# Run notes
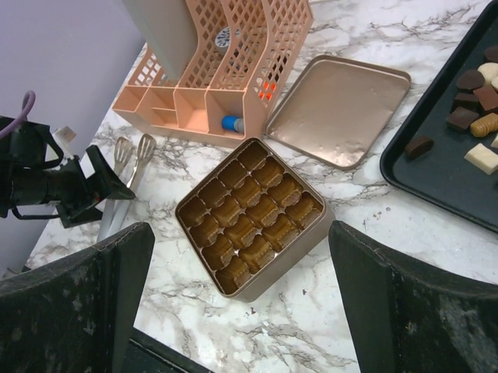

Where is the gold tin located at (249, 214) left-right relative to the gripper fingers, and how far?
right by 0.4 cm
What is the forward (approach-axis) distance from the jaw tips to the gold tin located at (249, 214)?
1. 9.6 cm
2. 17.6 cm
2
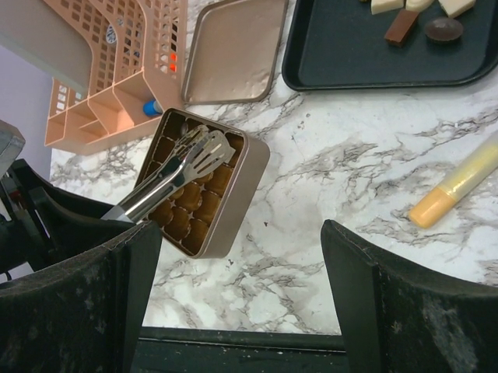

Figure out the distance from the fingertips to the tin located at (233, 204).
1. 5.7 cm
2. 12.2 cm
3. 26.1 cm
3
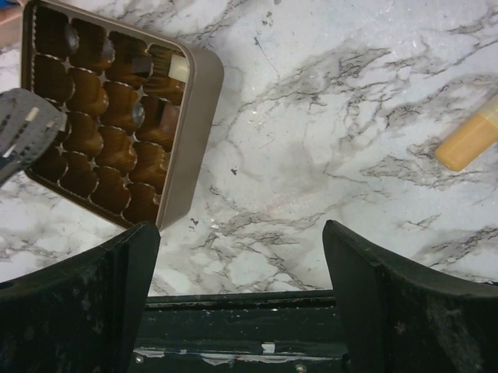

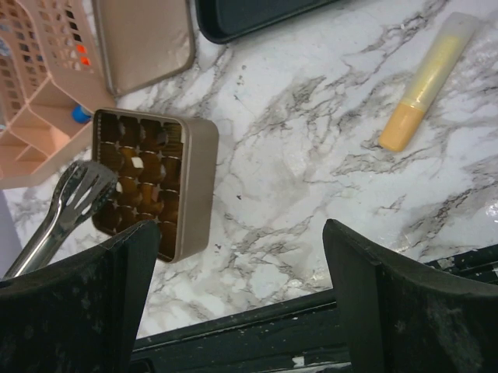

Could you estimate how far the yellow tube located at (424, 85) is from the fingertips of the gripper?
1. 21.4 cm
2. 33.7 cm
1
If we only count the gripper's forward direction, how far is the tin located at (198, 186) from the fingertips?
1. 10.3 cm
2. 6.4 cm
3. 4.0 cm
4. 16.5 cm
4
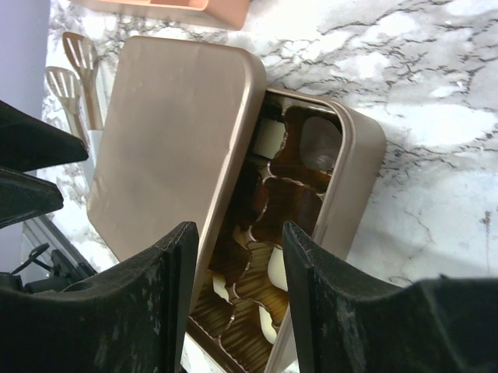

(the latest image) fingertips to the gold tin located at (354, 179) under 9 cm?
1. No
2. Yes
2
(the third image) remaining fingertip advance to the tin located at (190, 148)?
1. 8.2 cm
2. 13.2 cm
2
